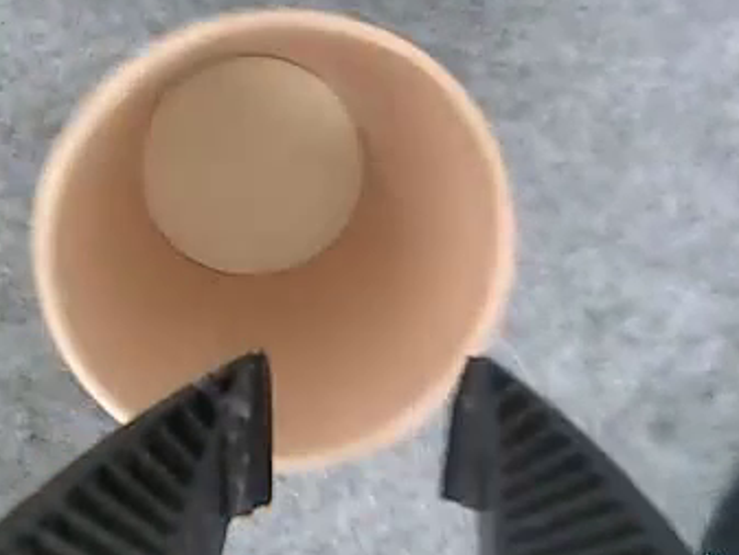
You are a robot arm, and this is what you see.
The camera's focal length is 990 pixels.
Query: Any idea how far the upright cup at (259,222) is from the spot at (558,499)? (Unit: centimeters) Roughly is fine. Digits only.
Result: 14
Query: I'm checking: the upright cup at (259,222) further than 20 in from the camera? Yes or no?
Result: no
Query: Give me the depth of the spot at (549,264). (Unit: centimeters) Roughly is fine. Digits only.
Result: 26
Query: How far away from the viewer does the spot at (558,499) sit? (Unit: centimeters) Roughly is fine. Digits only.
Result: 10
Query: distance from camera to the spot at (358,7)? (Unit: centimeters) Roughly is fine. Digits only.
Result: 23
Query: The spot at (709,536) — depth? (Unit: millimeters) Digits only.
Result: 298
